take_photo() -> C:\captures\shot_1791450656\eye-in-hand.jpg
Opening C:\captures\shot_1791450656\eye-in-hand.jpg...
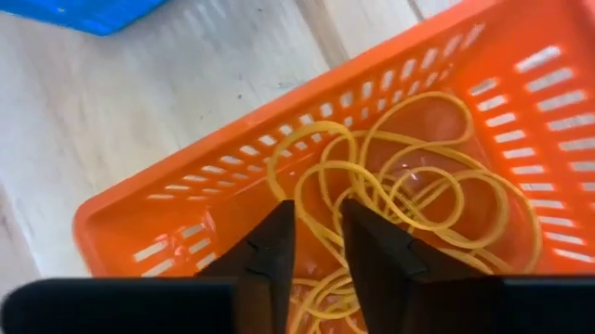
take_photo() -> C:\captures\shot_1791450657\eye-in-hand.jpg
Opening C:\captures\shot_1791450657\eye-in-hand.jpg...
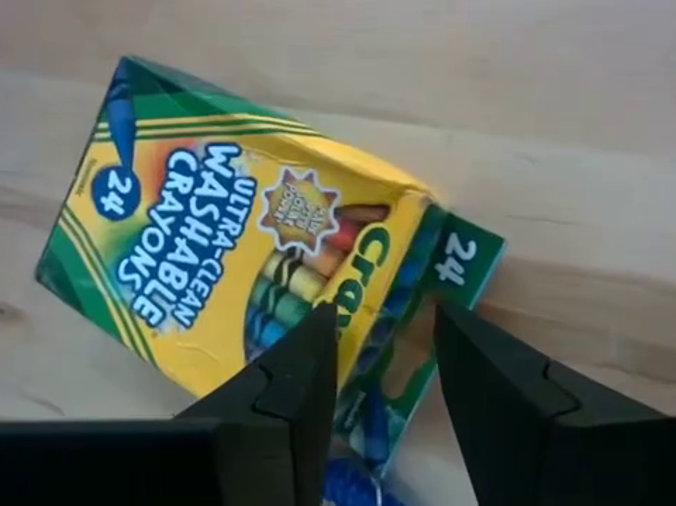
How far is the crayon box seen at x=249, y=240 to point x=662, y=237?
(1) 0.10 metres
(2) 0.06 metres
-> 1
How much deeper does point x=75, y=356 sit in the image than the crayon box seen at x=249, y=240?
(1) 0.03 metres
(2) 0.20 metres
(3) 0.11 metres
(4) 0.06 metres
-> 4
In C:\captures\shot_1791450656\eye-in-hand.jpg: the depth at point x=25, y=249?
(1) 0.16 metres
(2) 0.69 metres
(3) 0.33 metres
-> 1
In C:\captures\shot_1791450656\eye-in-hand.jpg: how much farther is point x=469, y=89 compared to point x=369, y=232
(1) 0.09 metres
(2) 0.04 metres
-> 2
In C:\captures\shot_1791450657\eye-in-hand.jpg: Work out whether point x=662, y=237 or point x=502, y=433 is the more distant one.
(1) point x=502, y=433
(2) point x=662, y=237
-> 2
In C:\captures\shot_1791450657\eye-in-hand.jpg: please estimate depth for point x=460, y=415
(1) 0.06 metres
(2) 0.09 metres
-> 2
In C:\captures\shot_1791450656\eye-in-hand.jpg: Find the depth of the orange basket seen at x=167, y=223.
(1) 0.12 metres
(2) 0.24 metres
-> 1
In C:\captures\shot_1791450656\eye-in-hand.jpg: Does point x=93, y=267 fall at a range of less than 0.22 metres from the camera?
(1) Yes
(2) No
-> 1
